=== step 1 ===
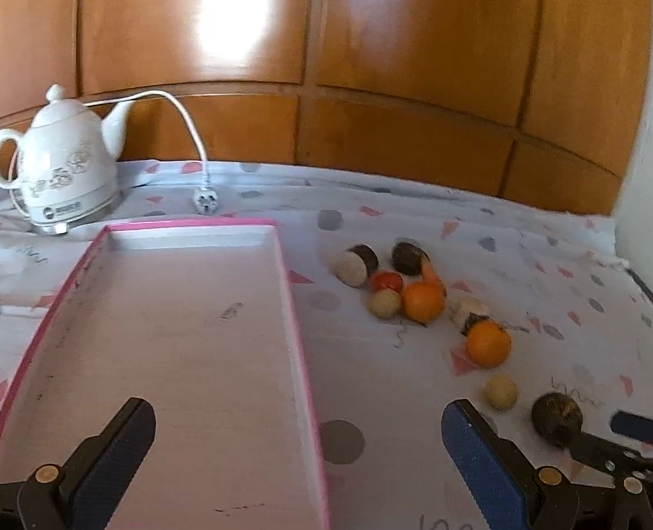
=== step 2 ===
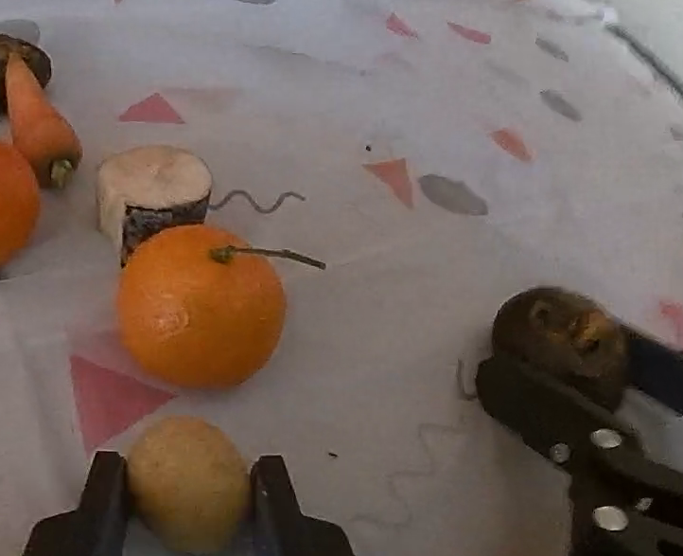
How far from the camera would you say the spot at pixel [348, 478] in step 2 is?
about 137 mm
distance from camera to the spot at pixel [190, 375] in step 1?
about 209 mm
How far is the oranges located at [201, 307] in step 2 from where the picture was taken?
about 122 mm
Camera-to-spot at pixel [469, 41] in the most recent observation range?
about 352 mm
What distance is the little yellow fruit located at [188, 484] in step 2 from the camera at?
about 103 mm
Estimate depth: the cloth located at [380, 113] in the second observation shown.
about 255 mm
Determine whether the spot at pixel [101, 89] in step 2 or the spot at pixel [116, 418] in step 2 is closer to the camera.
the spot at pixel [116, 418] in step 2
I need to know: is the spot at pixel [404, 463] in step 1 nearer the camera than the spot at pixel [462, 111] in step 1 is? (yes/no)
yes
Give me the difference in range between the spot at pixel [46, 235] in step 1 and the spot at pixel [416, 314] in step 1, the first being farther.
about 57 mm
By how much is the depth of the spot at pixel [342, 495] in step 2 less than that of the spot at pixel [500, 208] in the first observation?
449 mm
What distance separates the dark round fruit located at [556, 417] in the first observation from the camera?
about 194 mm
